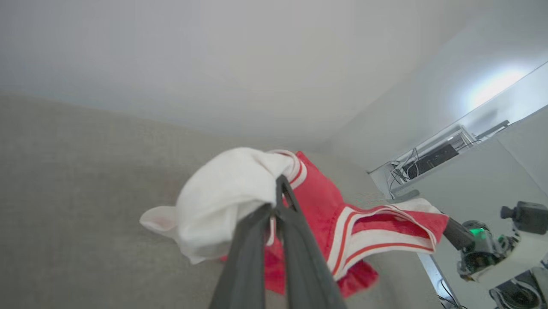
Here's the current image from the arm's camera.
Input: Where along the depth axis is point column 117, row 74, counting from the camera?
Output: 317 mm
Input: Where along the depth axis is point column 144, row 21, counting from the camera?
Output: 276 mm
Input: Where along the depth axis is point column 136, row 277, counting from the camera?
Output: 180 mm
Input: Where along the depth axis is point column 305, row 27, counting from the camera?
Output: 360 mm
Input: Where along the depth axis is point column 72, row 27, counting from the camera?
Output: 253 mm
